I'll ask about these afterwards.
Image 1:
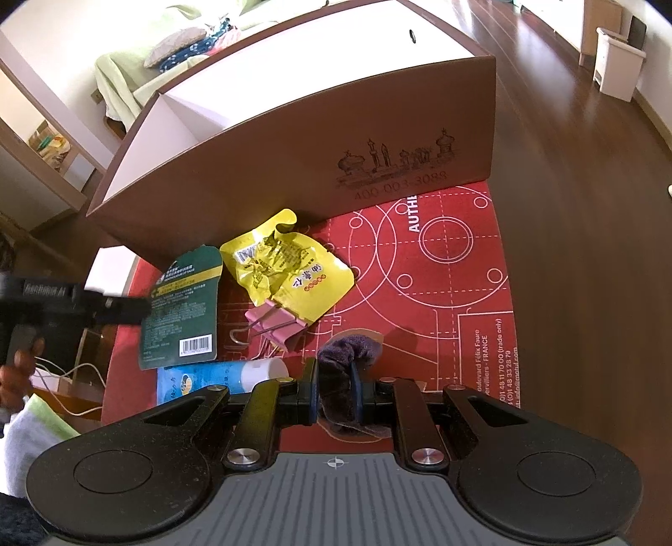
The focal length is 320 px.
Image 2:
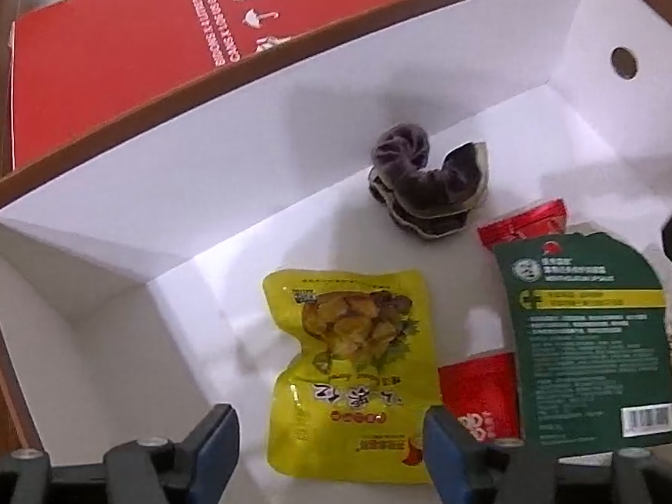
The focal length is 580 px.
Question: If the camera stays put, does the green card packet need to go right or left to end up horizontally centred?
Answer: left

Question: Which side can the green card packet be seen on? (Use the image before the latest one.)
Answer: left

